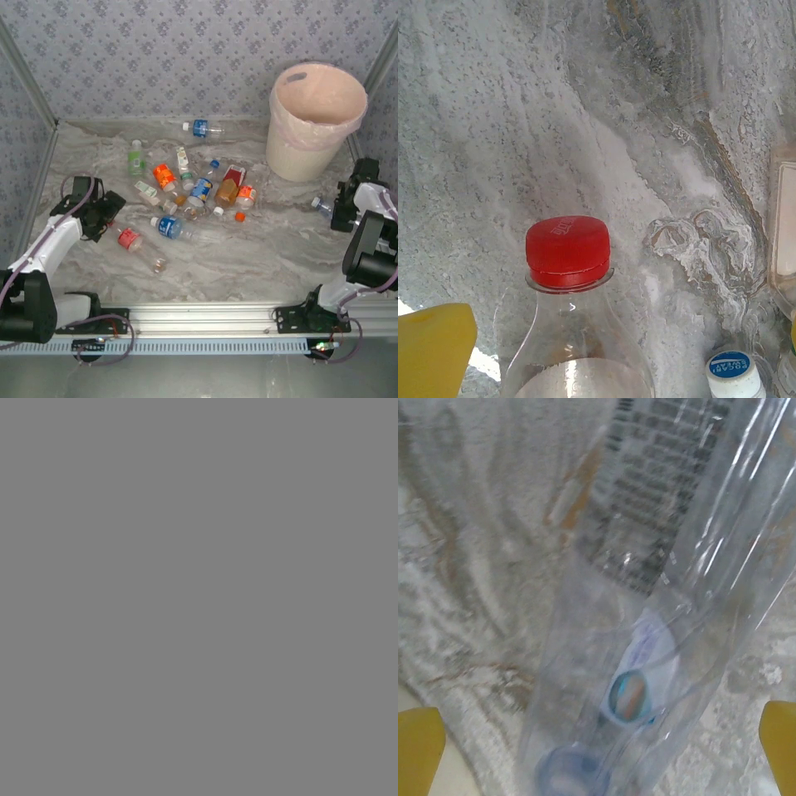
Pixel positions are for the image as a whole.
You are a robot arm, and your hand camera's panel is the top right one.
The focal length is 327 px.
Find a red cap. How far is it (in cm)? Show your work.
Pixel: (568, 249)
Opposite edges: (526, 254), (610, 254)
Apparent size = 610 - 526 = 84 px
Real size ≈ 2.9 cm
Distance = focal length · real size / apparent size = 327 · 2.9 / 84 = 11.3 cm
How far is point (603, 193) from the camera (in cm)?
15.5
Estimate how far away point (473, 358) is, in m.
0.145
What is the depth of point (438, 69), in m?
0.119
